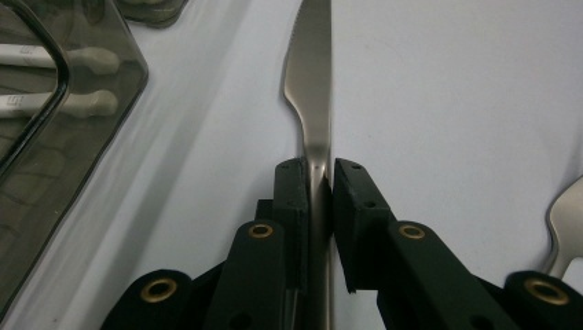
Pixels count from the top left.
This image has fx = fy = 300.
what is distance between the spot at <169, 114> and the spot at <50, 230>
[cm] My estimate is 5.9 centimetres.
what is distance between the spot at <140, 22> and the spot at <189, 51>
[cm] My estimate is 2.9 centimetres.
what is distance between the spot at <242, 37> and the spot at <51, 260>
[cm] My estimate is 12.0 centimetres.
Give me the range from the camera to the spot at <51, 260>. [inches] It's about 3.9 inches away.
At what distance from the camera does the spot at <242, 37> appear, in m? 0.146 metres from the camera.
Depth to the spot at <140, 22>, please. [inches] Looks like 5.7 inches.
